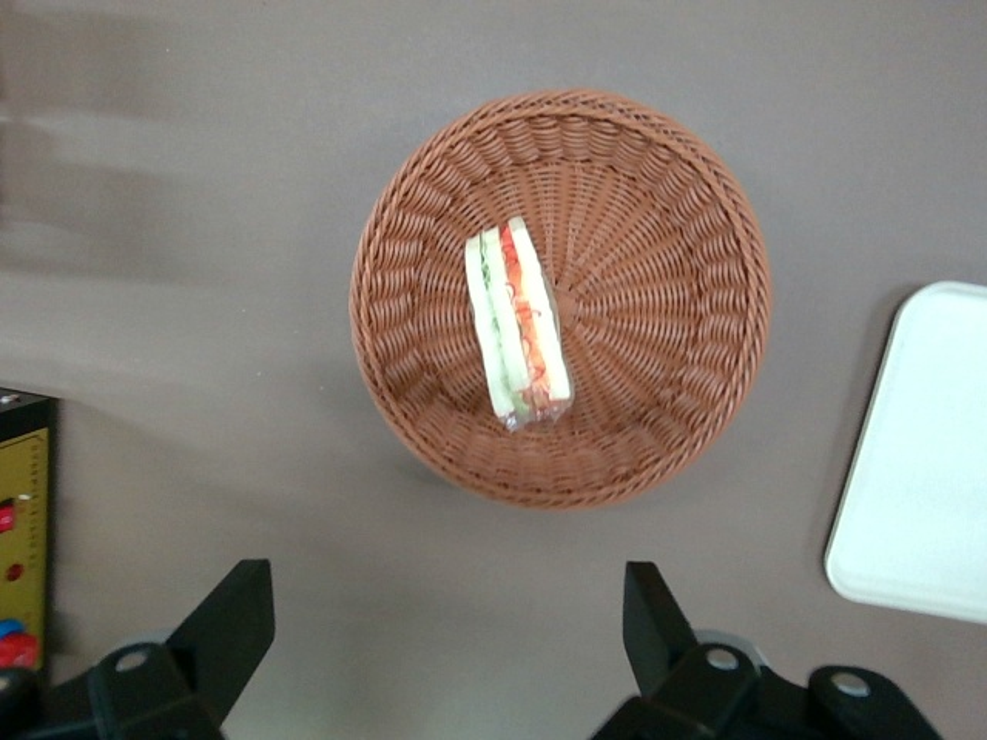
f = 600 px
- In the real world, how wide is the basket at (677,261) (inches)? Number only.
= 11.3
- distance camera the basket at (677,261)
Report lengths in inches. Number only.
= 17.6
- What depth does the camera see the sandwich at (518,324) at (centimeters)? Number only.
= 37.6
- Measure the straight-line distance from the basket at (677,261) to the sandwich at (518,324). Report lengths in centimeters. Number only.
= 15.0
